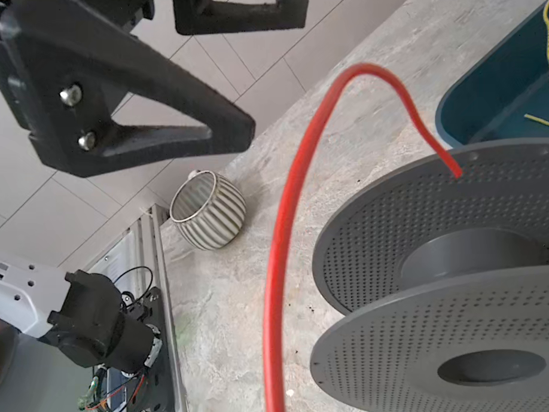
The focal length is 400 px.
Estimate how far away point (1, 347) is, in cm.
80.1
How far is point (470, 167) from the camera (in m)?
0.196
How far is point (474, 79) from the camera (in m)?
0.395
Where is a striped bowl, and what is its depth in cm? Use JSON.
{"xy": [206, 210], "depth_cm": 52.9}
